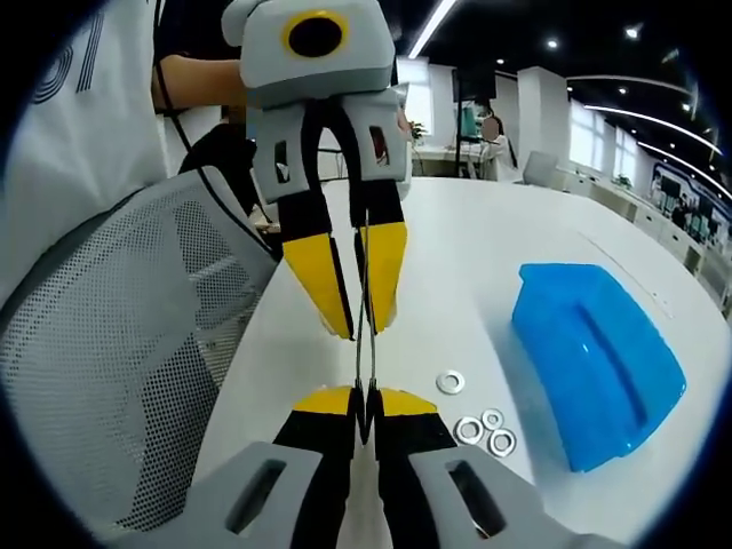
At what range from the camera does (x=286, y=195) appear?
0.326 ft

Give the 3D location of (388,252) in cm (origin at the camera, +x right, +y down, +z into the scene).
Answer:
(0.8, -1.2, 10.1)

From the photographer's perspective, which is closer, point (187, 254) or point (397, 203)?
point (397, 203)

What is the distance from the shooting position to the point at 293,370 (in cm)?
16.4

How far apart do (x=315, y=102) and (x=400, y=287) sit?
18.7cm

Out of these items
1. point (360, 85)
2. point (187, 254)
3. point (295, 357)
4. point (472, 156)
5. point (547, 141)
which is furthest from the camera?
point (547, 141)

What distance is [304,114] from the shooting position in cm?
10.3

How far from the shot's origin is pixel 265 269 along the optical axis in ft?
0.950

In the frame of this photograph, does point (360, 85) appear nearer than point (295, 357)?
Yes

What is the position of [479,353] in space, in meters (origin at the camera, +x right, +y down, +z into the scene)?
(0.087, 0.058, 0.167)

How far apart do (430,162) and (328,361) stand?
2.476 m

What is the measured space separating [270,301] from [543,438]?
10.42 inches

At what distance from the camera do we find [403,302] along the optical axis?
0.738 feet

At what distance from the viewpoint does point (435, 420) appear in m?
0.075

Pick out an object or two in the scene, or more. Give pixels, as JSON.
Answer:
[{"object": "tweezers", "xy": [374, 353]}]

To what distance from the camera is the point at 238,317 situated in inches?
9.52

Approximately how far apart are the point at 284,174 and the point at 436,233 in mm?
290

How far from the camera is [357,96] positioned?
0.104 m
